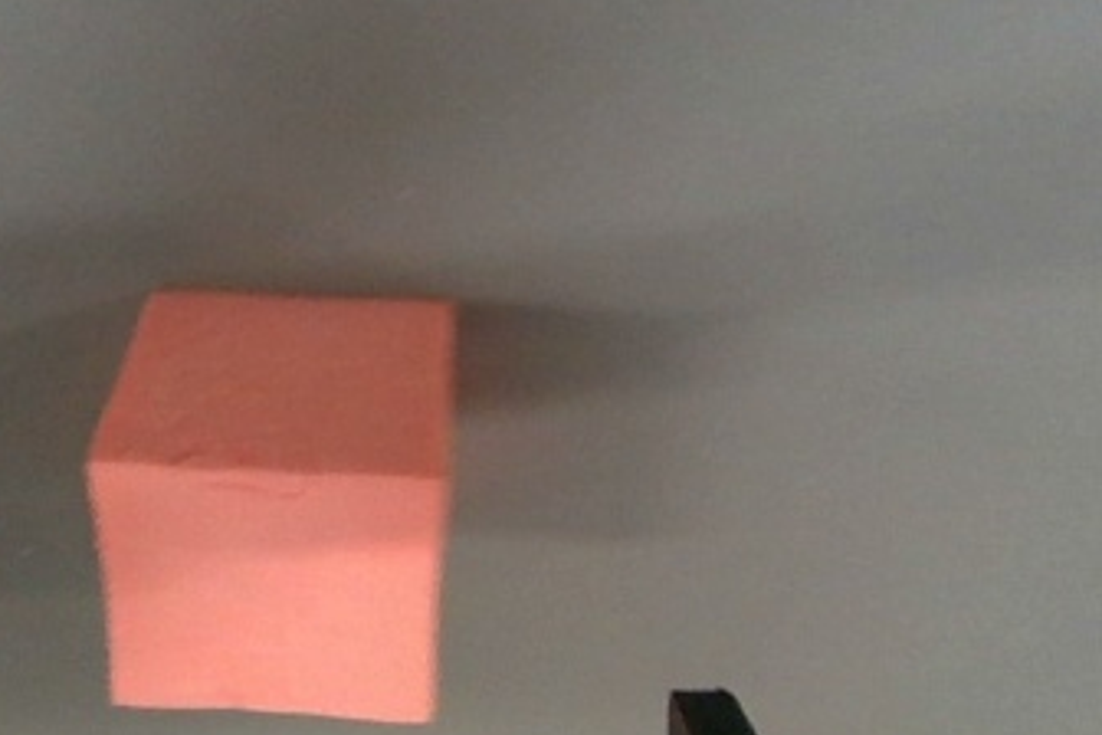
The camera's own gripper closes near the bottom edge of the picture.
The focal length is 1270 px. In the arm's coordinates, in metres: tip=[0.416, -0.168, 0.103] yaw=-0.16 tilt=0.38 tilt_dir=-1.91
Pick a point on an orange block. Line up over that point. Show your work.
Orange block: at (277, 434)
Where the gripper would land: (349, 381)
Gap right in the picture ≈ -0.011 m
Gap up in the picture ≈ -0.005 m
Picture right, in the arm's axes = (cos(yaw), sin(yaw)) = (cos(-0.16), sin(-0.16)) = (0.987, -0.159)
Picture up, in the arm's axes = (-sin(yaw), cos(yaw)) = (0.159, 0.987)
Move = gap right × picture right + gap up × picture up = -0.011 × (0.987, -0.159) + (-0.005) × (0.159, 0.987) = (-0.012, -0.003) m
Target = tip + move = (0.416, -0.168) + (-0.012, -0.003) = (0.404, -0.171) m
Distance to move = √((-0.012)² + (-0.003)²) = 0.012 m
Lined up before the move (within 0.02 m)? 0.012 < 0.02, so yes
